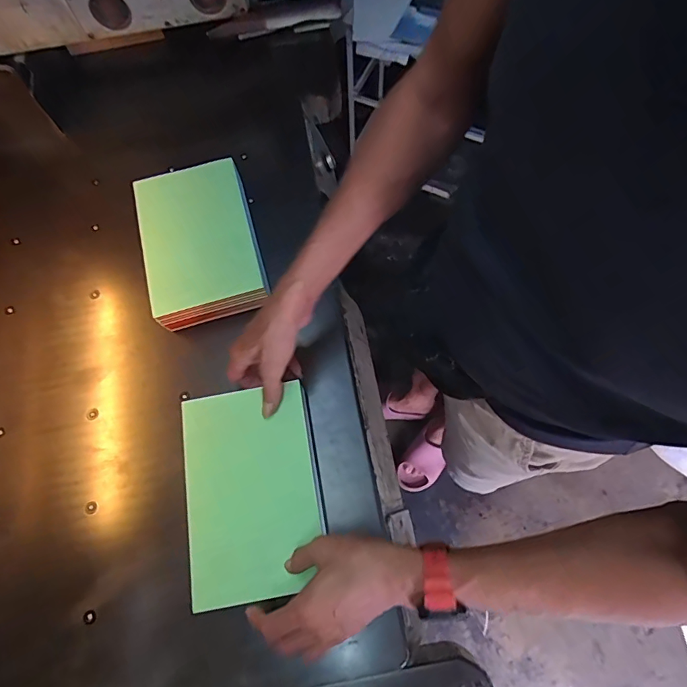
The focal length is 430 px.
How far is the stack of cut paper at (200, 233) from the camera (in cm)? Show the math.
Edges: (176, 170), (215, 320)
True size ≈ 21.5 cm
Apparent size = √((215 - 176)² + (320 - 170)²) = 155 px
Depth = focal length · true size / apparent size = 430 · 21.5 / 155 = 59.6 cm
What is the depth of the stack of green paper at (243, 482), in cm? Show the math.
Edges: (249, 389), (260, 602)
True size ≈ 23.4 cm
Apparent size = √((260 - 249)² + (602 - 389)²) = 213 px
Depth = focal length · true size / apparent size = 430 · 23.4 / 213 = 47.2 cm
